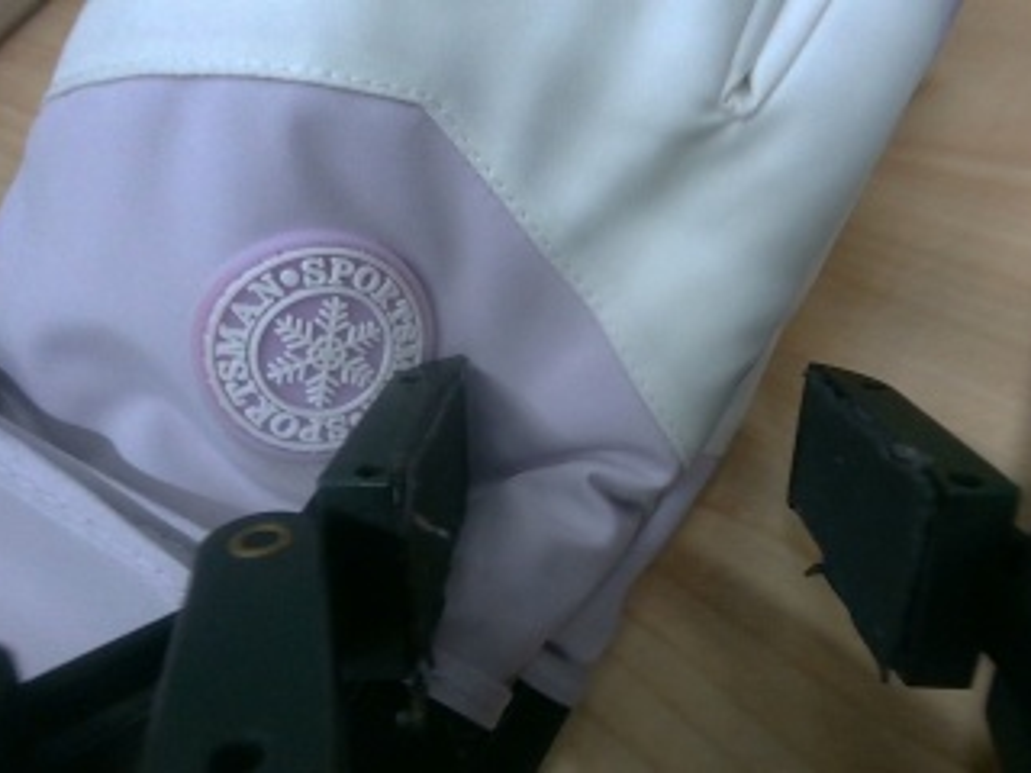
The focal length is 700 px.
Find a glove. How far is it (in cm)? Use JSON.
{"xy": [349, 188], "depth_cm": 8.6}
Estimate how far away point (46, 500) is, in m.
0.10
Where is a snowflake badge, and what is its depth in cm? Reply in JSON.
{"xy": [314, 330], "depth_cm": 9.0}
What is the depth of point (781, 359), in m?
0.12
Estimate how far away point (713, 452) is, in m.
0.12
